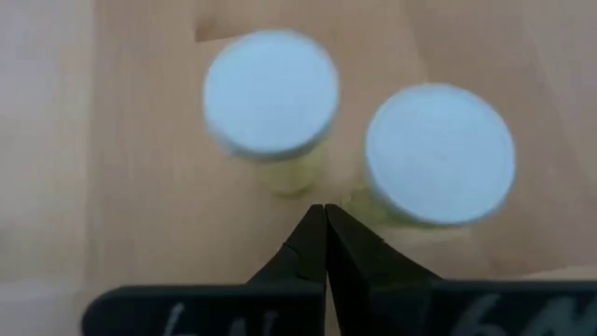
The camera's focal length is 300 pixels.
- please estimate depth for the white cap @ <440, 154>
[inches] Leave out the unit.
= 2.1
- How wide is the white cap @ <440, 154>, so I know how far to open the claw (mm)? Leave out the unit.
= 26
